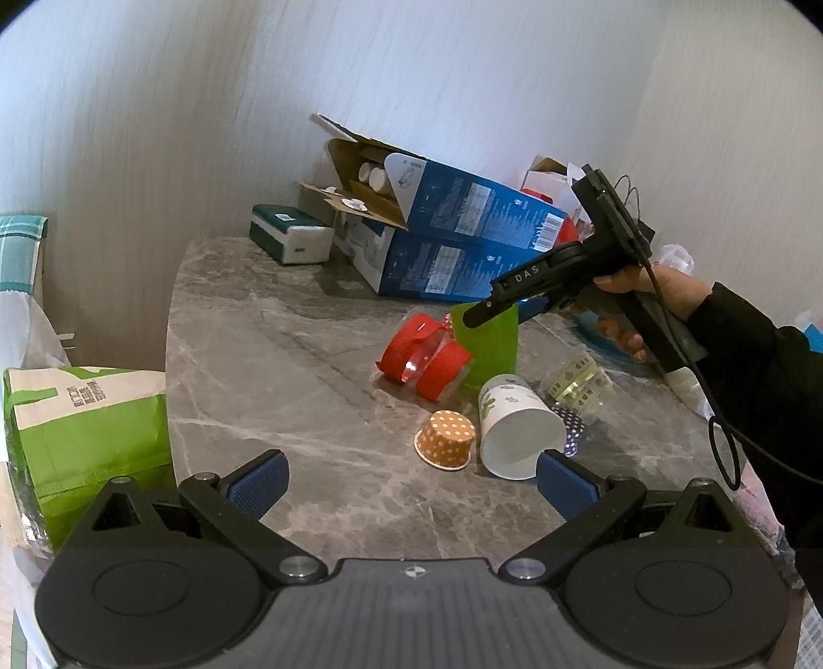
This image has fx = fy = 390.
From this photo, how wide is the orange dotted cup seen at (x=444, y=442)? A rough figure will do. 4cm
Between the white paper cup seen at (x=518, y=426) and the orange dotted cup seen at (x=444, y=442), how far is it? A rough figure will do. 6cm
